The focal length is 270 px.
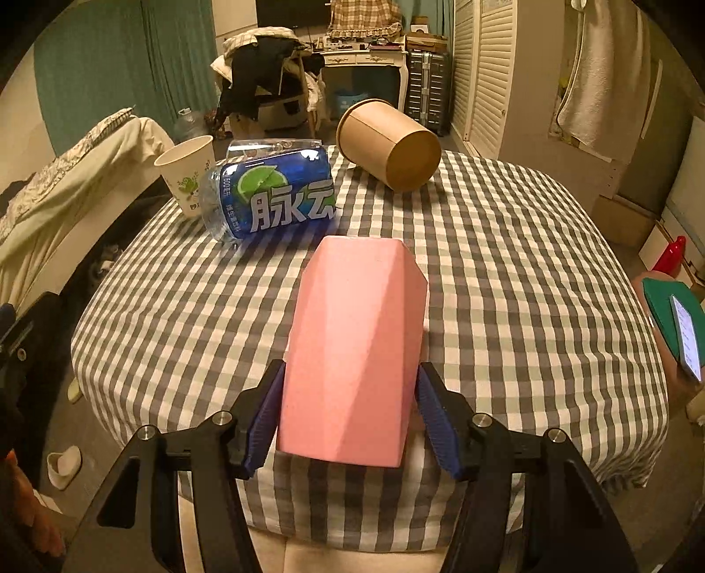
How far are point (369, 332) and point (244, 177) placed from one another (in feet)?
0.523

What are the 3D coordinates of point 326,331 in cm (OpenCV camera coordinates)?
(-1.0, 1.3, 10.1)

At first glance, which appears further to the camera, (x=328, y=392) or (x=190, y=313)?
(x=190, y=313)

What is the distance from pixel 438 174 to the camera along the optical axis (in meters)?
0.285

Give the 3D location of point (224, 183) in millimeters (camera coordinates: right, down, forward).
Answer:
(-98, -86, 178)

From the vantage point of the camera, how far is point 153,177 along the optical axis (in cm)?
100.9

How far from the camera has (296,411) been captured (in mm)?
90

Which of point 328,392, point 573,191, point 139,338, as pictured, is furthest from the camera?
point 573,191

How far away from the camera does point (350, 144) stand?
25.1 cm

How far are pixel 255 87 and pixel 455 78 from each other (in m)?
1.499

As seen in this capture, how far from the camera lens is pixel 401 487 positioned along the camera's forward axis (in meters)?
0.107

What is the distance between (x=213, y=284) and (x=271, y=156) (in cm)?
11.1

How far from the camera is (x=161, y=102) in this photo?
6.569 ft

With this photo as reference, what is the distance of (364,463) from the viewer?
0.080 meters

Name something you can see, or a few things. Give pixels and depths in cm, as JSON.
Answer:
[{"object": "pink faceted cup", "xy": [357, 348], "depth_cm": 9.6}]

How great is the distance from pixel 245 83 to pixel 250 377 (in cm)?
151.6

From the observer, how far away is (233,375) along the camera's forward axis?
0.476 ft

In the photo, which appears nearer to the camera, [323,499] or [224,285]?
[323,499]
